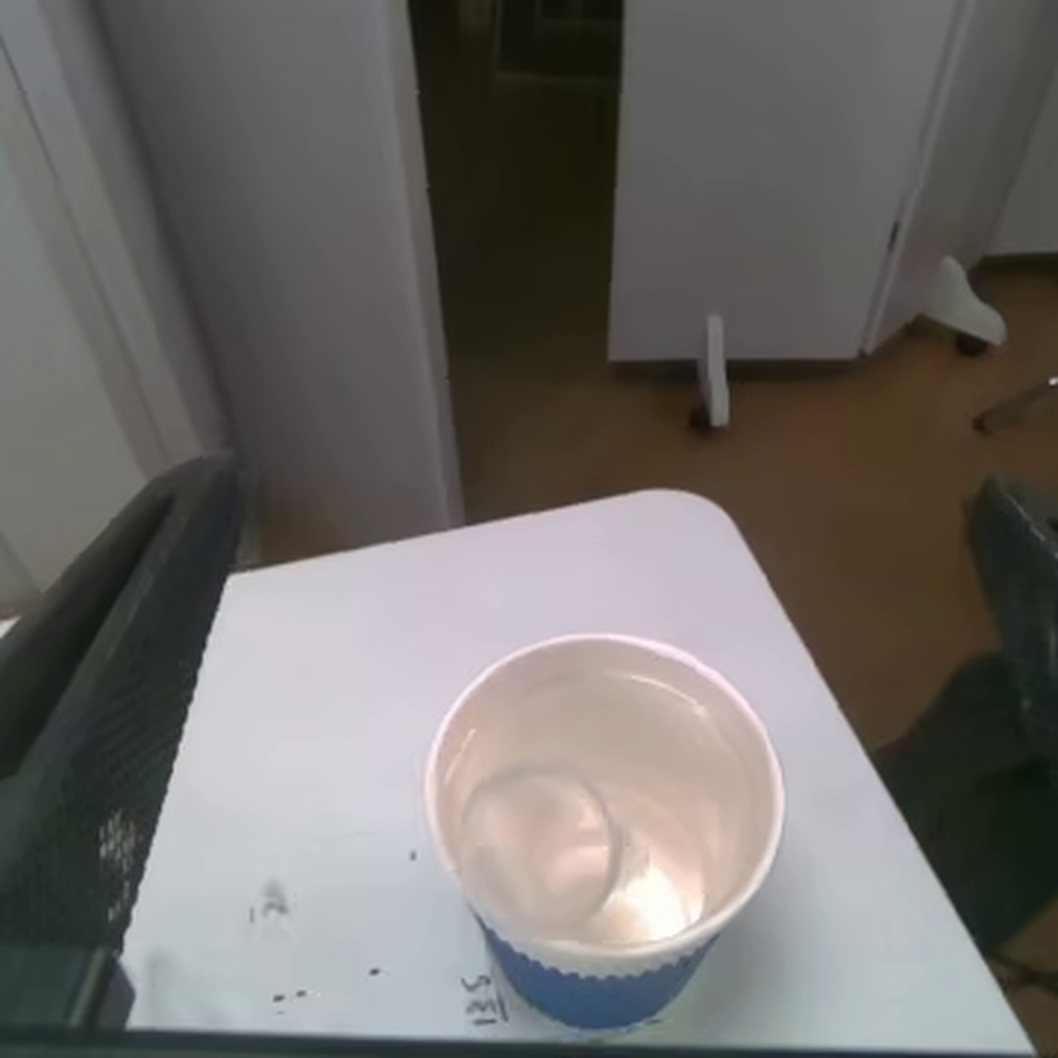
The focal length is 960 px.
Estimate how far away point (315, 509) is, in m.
1.216
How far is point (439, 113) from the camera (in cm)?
206.8
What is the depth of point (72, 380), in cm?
83.3
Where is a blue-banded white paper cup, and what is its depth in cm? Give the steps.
Location: (606, 797)
Edges: (468, 896), (766, 738)
Span in the image = √((766 - 468)² + (896 - 738)²) = 337 px
True span ≈ 7.2 cm
Depth = focal length × true span / span in the image = 960 × 7.2 / 337 = 20.5 cm
